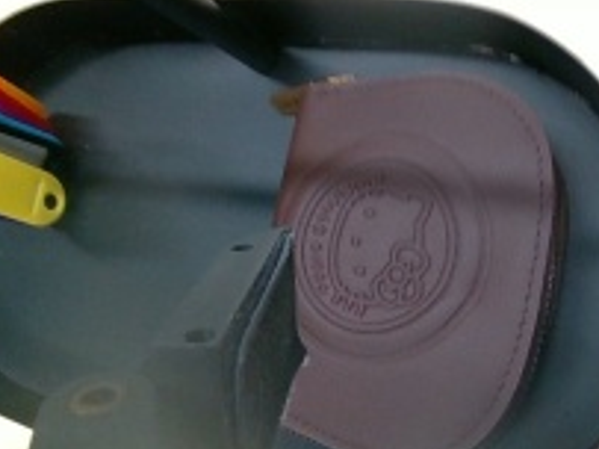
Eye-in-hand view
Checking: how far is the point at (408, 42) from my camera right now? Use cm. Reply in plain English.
Roughly 20.5 centimeters.
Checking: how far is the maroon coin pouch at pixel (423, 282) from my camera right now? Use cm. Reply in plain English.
Roughly 16.8 centimeters.
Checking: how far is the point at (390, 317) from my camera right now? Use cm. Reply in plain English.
Roughly 17.1 centimeters.
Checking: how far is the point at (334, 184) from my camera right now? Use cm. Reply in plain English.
Roughly 18.8 centimeters.
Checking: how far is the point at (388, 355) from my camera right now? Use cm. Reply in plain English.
Roughly 16.9 centimeters.
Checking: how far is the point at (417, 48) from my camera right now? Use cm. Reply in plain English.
Roughly 20.5 centimeters.
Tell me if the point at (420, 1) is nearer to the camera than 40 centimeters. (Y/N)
Y
